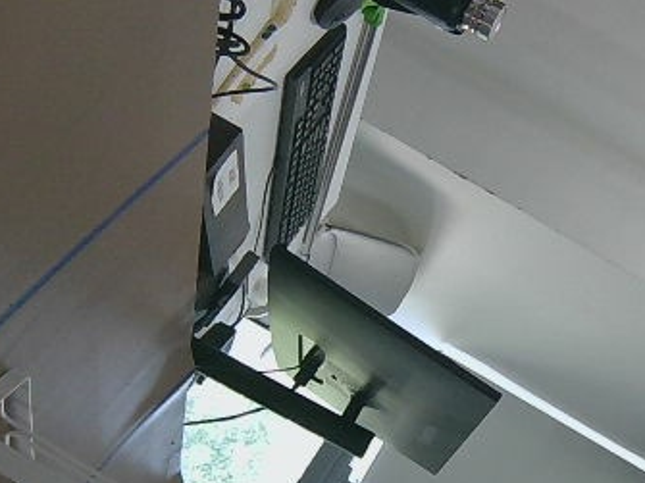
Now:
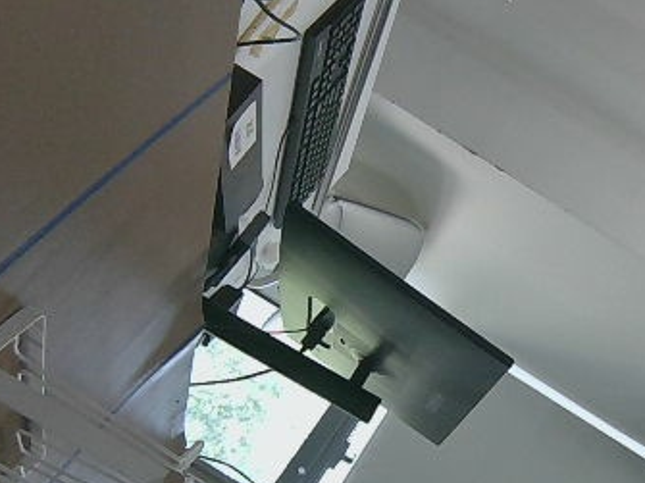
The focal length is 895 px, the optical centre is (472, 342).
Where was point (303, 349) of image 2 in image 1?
[295, 386]
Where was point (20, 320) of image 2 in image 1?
[5, 383]
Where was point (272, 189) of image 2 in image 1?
[260, 229]
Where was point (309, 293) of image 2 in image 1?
[298, 331]
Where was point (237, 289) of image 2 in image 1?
[230, 326]
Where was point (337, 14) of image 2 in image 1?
[318, 55]
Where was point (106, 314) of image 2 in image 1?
[94, 368]
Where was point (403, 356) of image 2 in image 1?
[394, 392]
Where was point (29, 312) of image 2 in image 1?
[14, 375]
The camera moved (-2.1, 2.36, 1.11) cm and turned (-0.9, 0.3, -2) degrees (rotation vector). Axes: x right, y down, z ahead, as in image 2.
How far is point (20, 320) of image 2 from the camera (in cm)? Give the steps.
In image 1: (5, 383)
Lens distortion: small
Corrected for the turn = (5, 383) rotated by (0.9, -0.3, 2) degrees = (-2, 353)
Parallax in y = 353 - 320 = 33 px
Pixels from centre = 353 - 342 = 11 px
Depth = (focal length · move down - pixels from centre · move ahead) / parallax = (895 · 2.36 - 11 · 1.11) / 33 = (2112.2 - 12.21) / 33 = 2099.99 / 33 = 63.6 cm
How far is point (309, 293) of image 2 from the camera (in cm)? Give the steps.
In image 1: (298, 331)
Lens distortion: small
Corrected for the turn = (298, 331) rotated by (0.9, -0.3, 2) degrees = (294, 311)
Parallax in y = 311 - 293 = 18 px
Pixels from centre = 311 - 342 = -31 px
Depth = (focal length · move down - pixels from centre · move ahead) / parallax = (895 · 2.36 - (-31) · 1.11) / 18 = (2112.2 - (-34.41)) / 18 = 2146.61 / 18 = 119.3 cm
